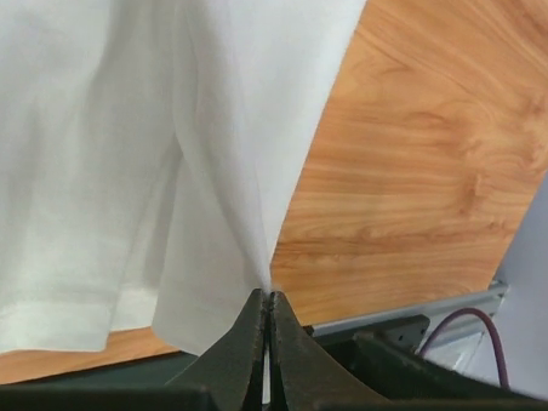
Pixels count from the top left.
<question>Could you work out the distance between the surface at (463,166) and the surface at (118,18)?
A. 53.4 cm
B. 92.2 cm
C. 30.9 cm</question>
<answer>C</answer>
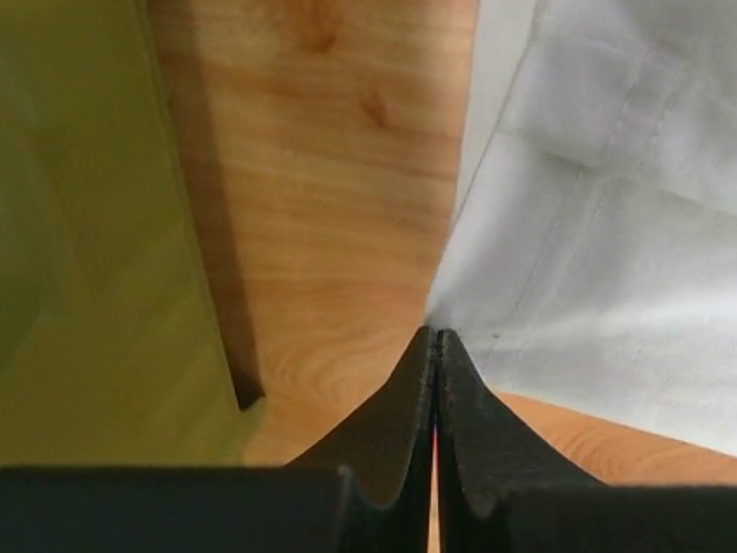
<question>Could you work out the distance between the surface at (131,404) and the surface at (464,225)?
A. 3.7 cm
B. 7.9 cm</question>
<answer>B</answer>
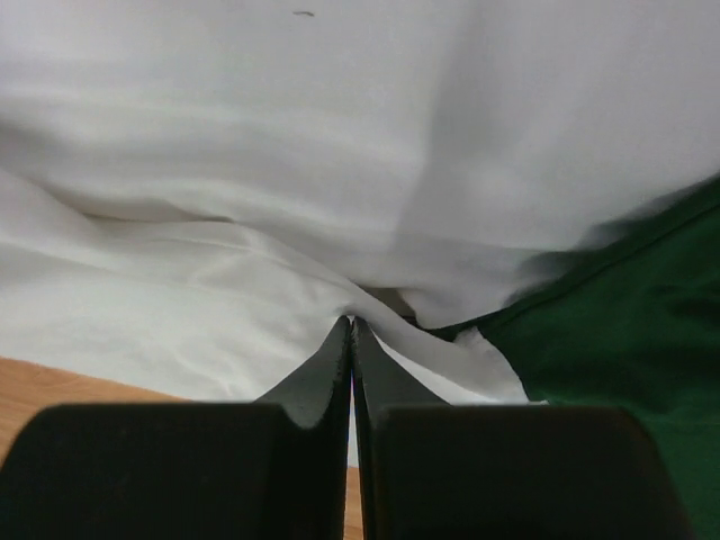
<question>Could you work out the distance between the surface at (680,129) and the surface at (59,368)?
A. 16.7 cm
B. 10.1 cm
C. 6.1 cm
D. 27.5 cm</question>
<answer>D</answer>
